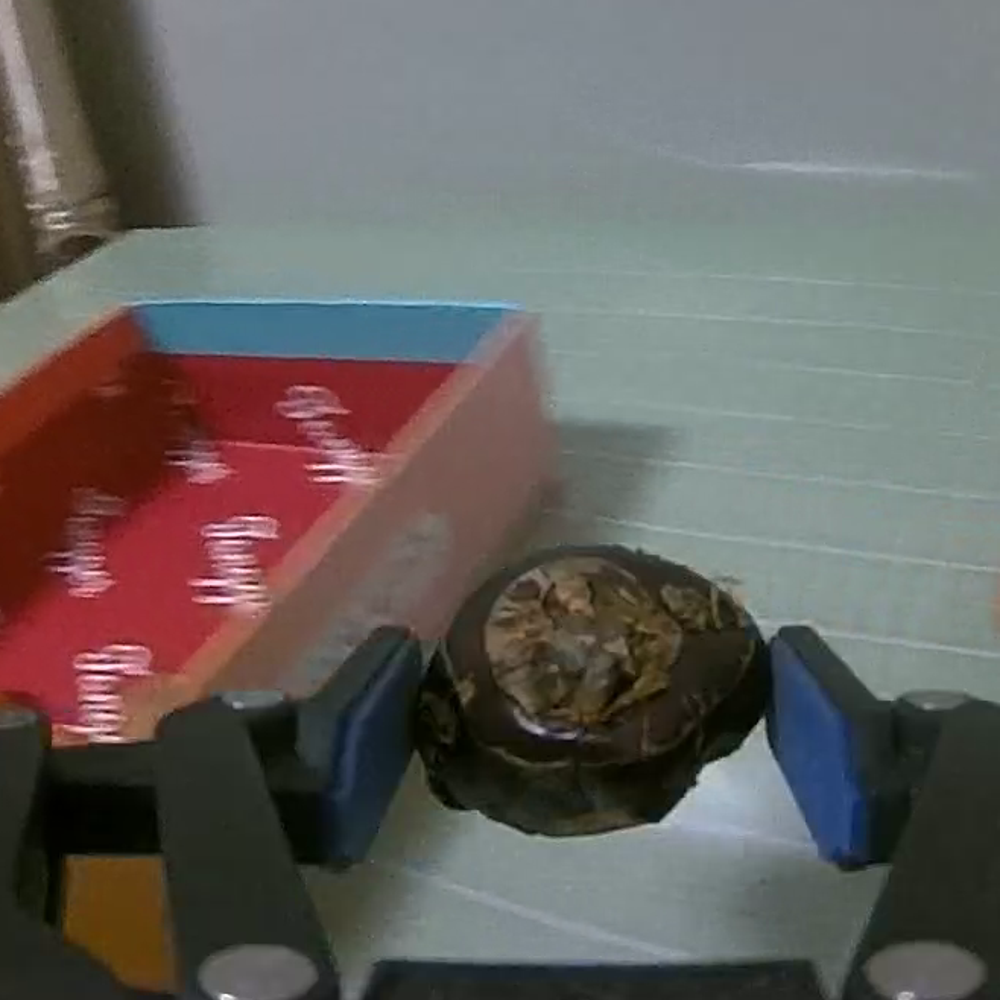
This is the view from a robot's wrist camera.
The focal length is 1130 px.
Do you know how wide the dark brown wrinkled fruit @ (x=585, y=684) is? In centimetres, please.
around 3.6 cm
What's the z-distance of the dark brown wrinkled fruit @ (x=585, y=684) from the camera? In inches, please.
around 4.9 in
